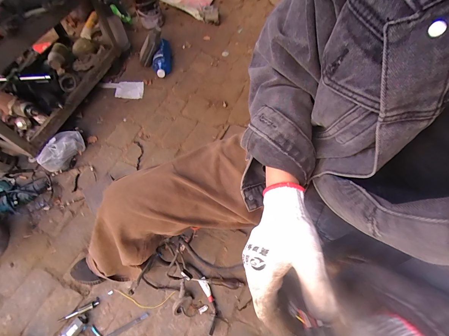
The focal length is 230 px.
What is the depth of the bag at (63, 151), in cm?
97.0
